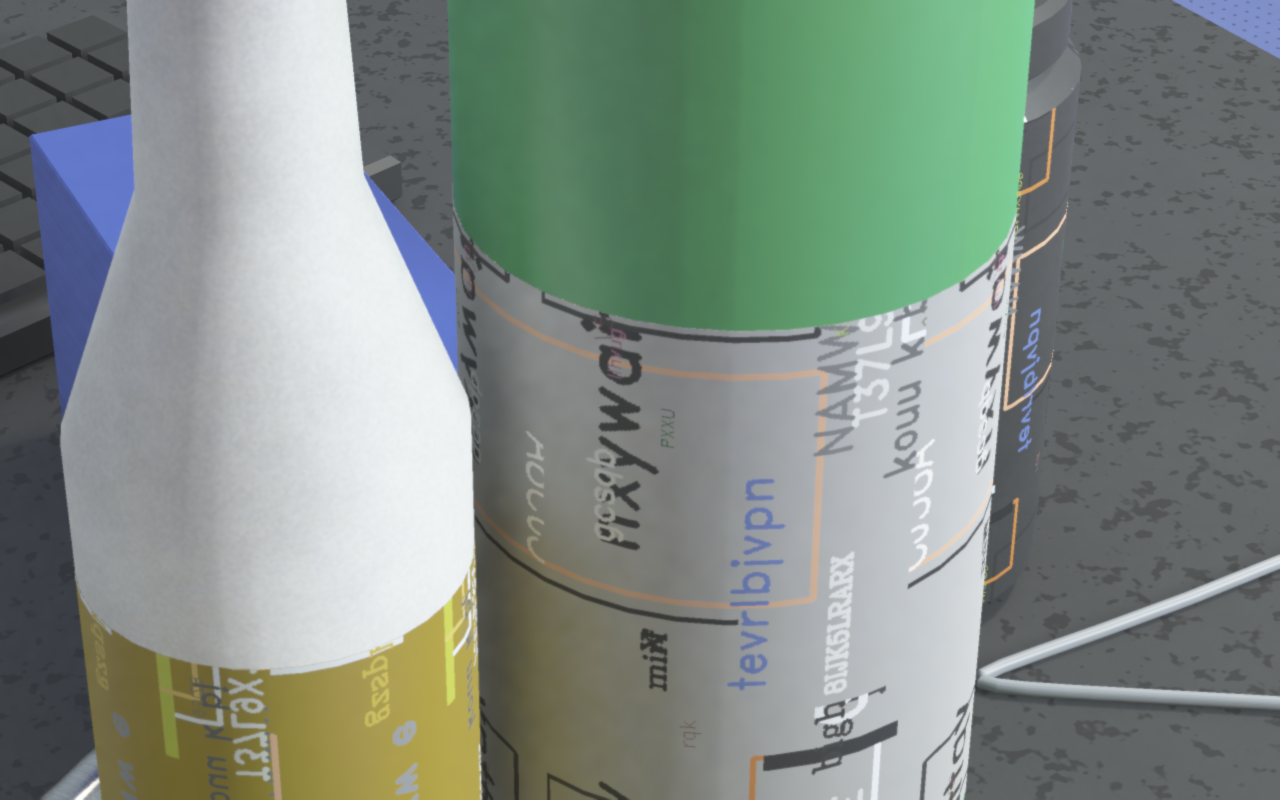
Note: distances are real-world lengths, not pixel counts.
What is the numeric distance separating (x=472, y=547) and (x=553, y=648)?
30 mm

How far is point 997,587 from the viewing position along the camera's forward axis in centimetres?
61.7

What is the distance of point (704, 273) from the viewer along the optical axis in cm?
41.7

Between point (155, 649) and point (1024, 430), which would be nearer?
point (155, 649)

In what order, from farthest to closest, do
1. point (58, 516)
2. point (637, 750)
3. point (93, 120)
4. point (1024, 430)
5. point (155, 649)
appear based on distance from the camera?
point (93, 120) > point (58, 516) > point (1024, 430) > point (637, 750) > point (155, 649)

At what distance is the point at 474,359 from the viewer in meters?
0.455

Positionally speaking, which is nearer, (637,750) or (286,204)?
(286,204)

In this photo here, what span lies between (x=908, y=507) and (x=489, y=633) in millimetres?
75

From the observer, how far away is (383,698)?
0.429m

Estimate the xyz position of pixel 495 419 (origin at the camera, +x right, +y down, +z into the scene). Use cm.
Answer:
(-2.2, 0.3, 45.3)

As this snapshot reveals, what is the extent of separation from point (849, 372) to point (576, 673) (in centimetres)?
7.2

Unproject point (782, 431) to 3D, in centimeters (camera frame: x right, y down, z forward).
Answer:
(2.1, 0.5, 43.1)

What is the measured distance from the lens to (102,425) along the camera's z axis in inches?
16.24

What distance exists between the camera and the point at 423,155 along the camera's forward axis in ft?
2.615

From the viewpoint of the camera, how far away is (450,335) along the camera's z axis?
569mm

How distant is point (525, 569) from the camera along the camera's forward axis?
1.514ft

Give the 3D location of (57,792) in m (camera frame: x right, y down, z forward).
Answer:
(-0.110, 0.074, 0.553)

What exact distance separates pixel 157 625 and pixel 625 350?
78 millimetres

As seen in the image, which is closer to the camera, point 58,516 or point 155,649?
point 155,649

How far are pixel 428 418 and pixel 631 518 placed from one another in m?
0.041

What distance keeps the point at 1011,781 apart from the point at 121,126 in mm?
239

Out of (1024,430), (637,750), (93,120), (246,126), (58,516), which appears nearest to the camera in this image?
(246,126)

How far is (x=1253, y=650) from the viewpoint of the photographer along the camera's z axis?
0.614 m
